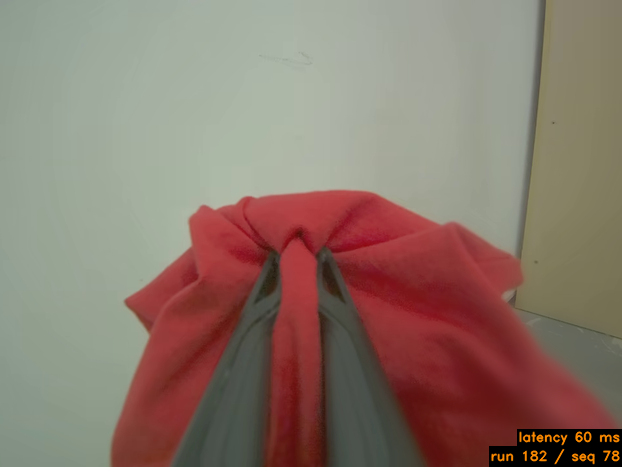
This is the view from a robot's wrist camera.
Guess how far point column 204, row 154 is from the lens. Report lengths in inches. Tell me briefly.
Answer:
Depth: 14.7 inches.
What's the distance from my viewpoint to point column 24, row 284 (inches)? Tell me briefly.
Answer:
11.3 inches.
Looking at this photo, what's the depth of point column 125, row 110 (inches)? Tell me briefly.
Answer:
12.5 inches.
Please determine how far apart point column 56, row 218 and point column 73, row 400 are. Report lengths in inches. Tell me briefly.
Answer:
8.0 inches
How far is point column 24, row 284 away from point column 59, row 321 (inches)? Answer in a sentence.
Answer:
My estimate is 2.0 inches.
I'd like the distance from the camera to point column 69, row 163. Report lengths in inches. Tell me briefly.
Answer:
About 11.6 inches.
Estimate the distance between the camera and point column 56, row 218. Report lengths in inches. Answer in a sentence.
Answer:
I'd estimate 11.7 inches.
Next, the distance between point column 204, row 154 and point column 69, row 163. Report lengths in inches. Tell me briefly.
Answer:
5.5 inches or so.
